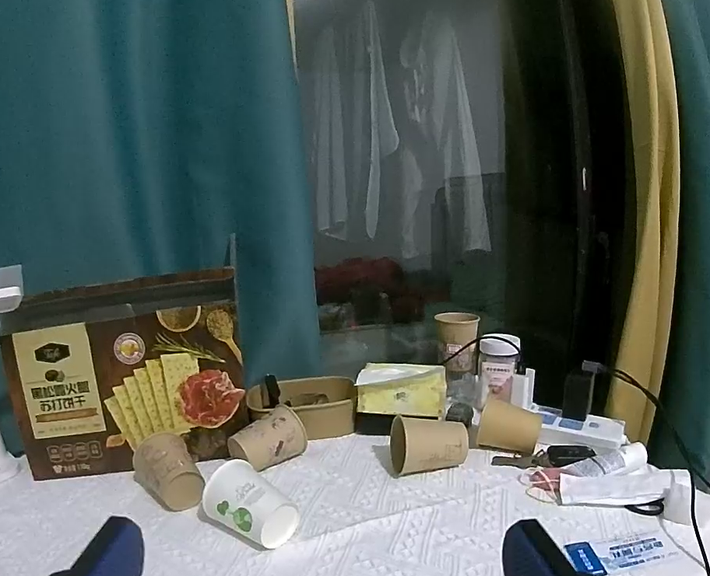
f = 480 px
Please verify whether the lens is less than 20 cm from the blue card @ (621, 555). Nope
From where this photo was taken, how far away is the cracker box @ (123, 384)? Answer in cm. It's 56.4 cm away.
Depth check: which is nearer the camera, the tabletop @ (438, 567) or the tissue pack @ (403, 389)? Pretty sure it's the tabletop.
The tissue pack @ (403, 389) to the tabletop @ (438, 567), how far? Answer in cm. It's about 29.5 cm.
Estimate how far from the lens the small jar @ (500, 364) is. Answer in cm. 72.0 cm from the camera.
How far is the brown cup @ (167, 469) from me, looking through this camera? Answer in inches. Close to 19.1 in.
